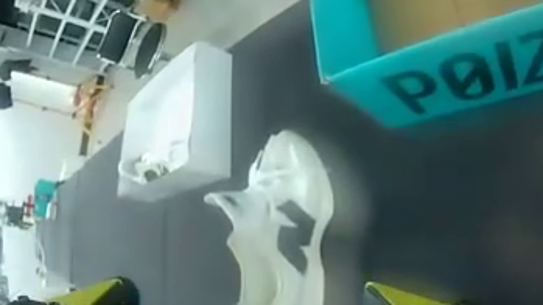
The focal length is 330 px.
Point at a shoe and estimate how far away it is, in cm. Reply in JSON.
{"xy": [280, 215], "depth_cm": 42.4}
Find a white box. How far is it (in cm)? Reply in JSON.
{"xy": [198, 98], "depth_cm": 62.8}
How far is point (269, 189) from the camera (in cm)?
43.7
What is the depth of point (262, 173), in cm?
44.6
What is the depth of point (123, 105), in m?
3.726
